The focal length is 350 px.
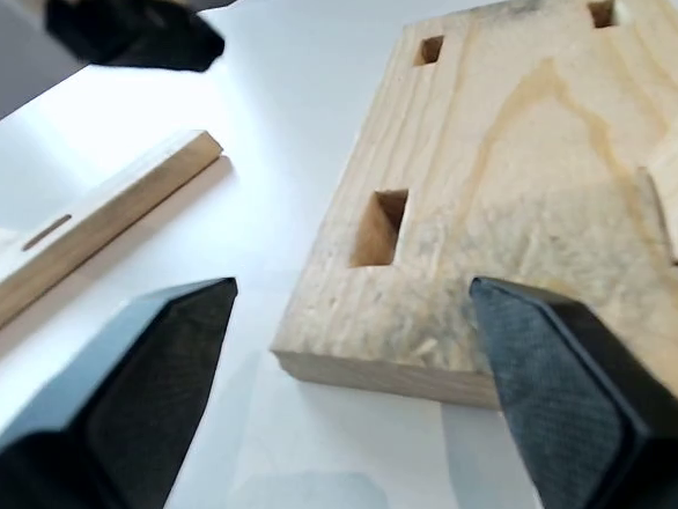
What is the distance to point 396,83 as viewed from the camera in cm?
19.2

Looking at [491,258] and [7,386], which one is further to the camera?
[7,386]

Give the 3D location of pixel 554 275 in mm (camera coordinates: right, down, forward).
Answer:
(59, 6, 95)

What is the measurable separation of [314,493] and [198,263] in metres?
0.12

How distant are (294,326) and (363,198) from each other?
0.06m

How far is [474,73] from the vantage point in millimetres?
175

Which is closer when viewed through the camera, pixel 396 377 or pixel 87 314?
pixel 396 377

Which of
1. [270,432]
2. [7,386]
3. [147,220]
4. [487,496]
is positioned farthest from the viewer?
[147,220]

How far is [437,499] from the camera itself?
9.2 cm

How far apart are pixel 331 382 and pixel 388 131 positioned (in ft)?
0.37

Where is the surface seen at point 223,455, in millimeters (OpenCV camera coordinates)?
(-39, 67, 114)

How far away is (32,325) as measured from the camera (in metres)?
0.18

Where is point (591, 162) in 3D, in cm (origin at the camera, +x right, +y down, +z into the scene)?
(8.3, -3.0, 11.7)

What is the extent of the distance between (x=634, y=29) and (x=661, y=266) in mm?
138

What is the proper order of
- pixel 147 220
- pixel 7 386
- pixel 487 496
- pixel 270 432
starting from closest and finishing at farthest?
pixel 487 496, pixel 270 432, pixel 7 386, pixel 147 220

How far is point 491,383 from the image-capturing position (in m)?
0.09

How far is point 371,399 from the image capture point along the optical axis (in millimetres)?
116

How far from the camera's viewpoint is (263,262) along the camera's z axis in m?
0.17

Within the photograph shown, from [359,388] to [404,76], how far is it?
16.2cm

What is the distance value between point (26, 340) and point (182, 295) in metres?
0.17

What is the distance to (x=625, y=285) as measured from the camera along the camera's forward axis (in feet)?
0.30

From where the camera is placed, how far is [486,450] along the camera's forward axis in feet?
0.32
